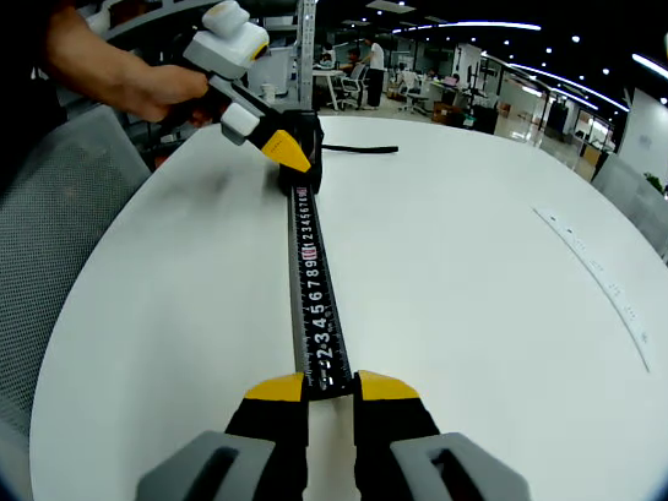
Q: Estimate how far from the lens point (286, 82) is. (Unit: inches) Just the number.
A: 41.6
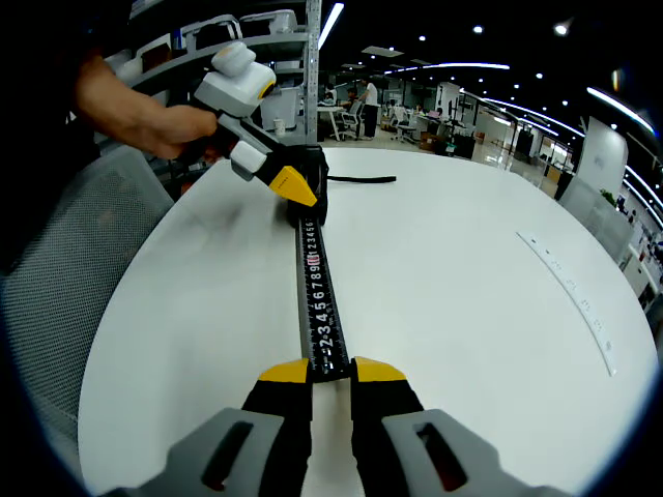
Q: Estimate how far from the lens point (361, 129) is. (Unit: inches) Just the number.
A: 169.5
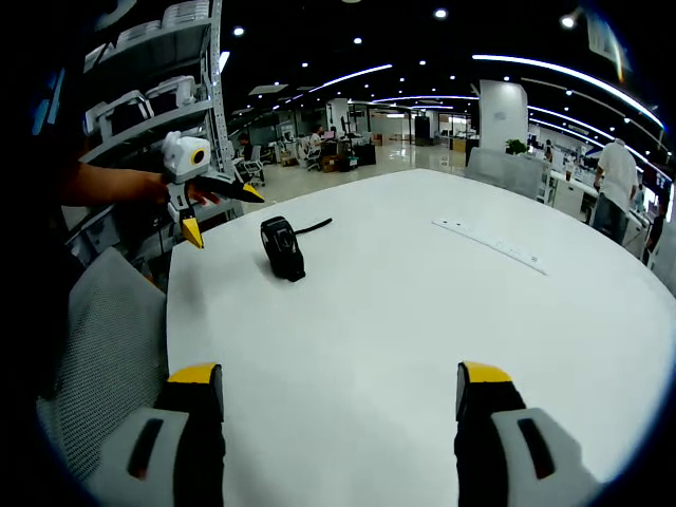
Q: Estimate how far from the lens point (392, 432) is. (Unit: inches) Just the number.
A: 5.9
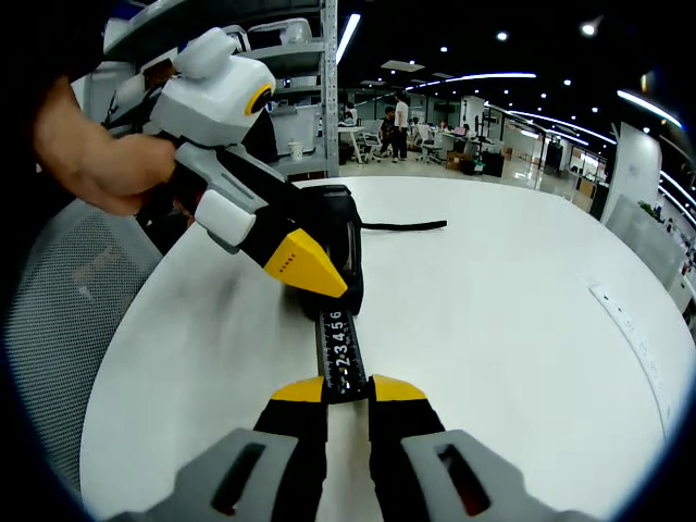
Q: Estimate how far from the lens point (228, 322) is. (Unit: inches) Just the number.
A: 6.6
